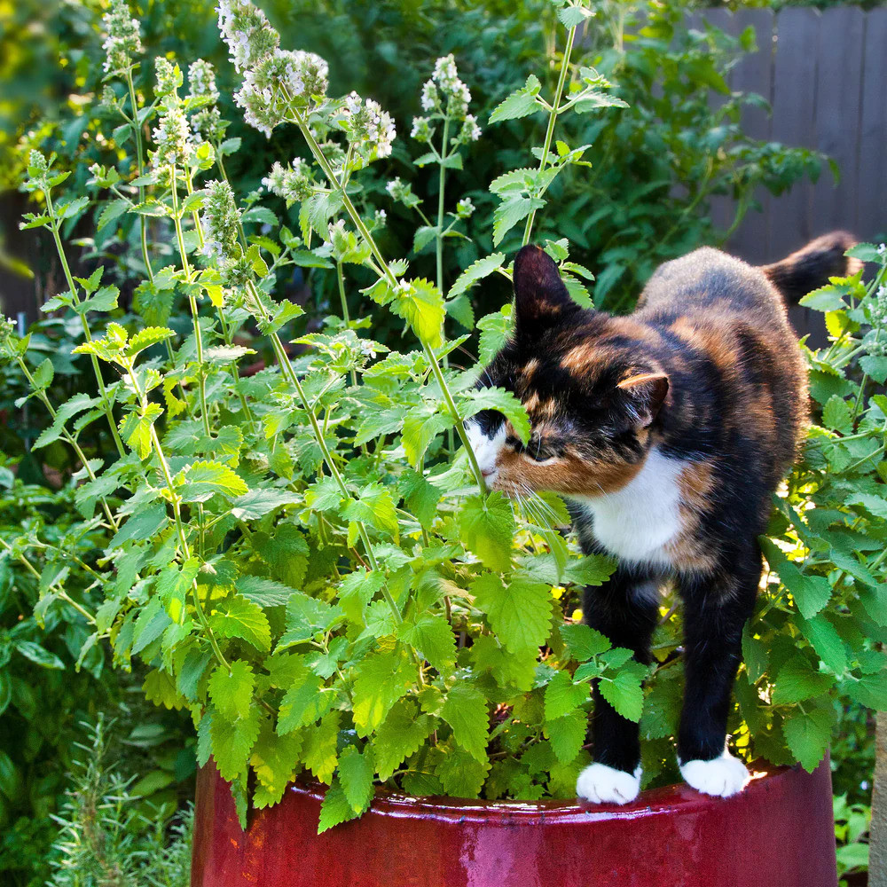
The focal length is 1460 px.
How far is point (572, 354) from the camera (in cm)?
77.9
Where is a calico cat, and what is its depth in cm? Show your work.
Pixel: (662, 463)
Opposite edges: (635, 796), (666, 263)
Size in the image = sqrt((666 - 635)**2 + (796 - 263)**2) = 534 px
Real size ~ 29.0 cm
Depth = focal length * real size / size in the image = 1460 * 29.0 / 534 = 79.3 cm
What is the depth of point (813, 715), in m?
0.755
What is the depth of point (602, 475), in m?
0.782
